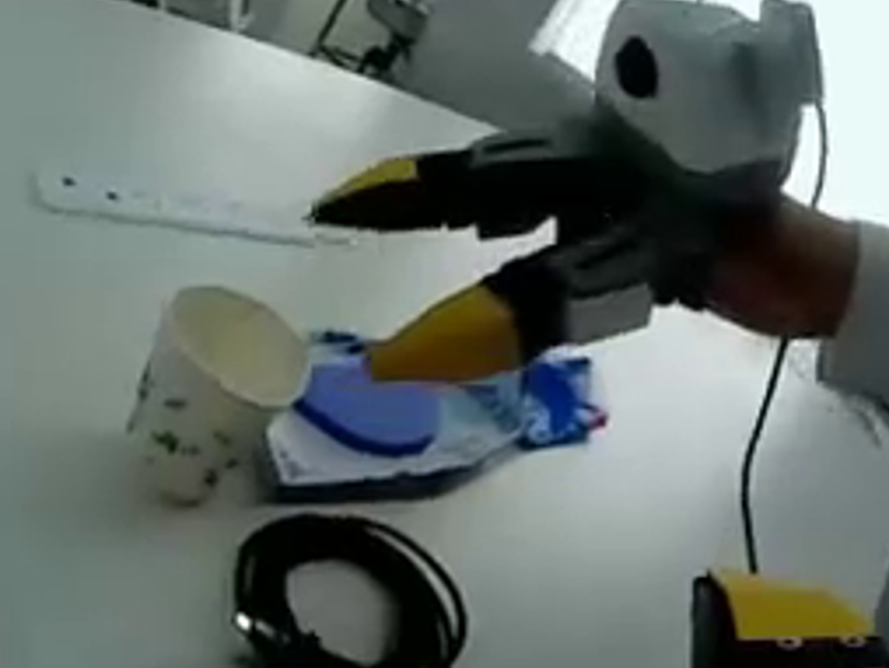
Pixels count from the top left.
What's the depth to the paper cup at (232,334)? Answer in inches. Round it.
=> About 13 inches.
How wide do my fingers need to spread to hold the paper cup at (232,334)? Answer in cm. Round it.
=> About 5 centimeters.
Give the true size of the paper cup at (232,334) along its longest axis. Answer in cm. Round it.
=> About 10 centimeters.
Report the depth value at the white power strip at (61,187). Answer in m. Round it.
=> About 0.49 meters.
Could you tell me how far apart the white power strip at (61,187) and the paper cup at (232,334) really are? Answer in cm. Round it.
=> About 23 centimeters.
